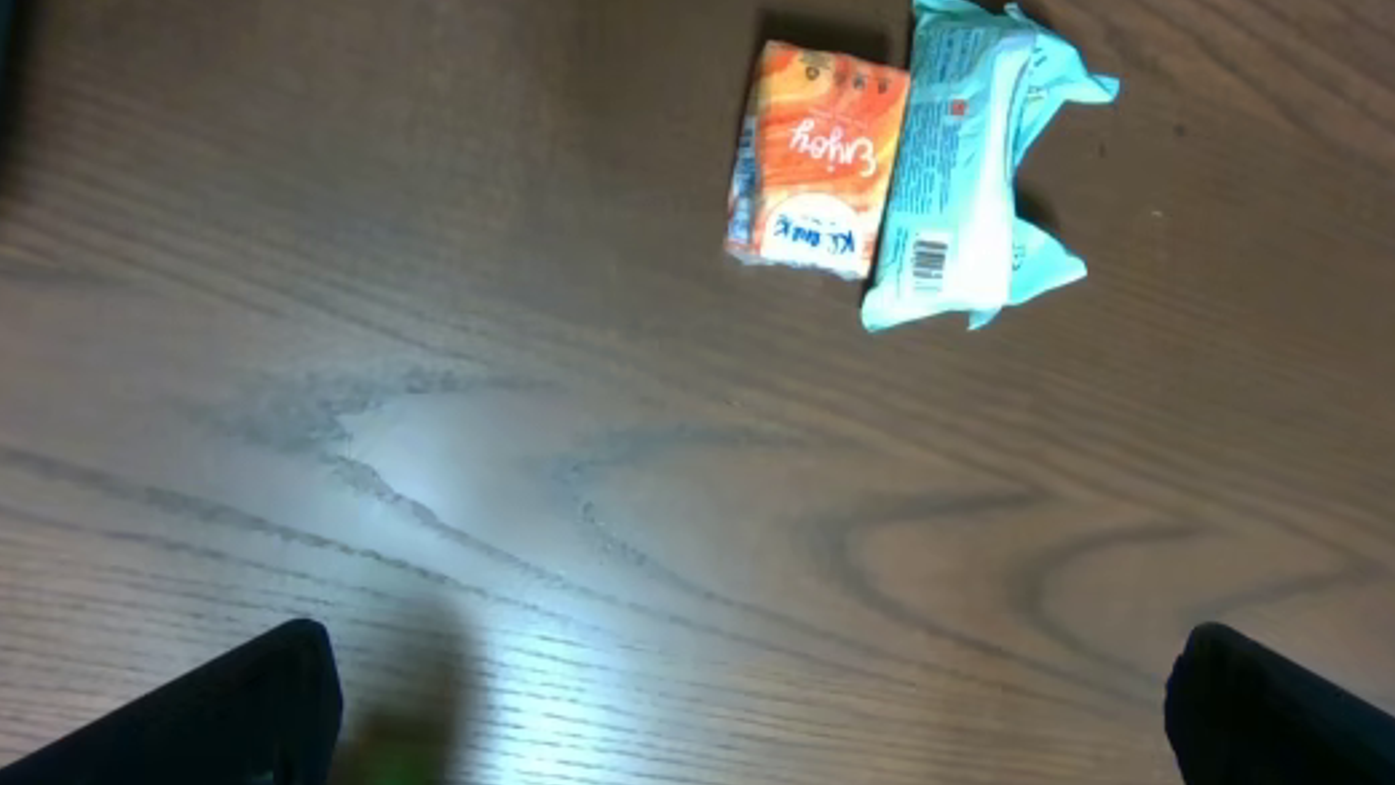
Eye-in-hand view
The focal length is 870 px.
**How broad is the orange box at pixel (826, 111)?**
~5.3 cm.

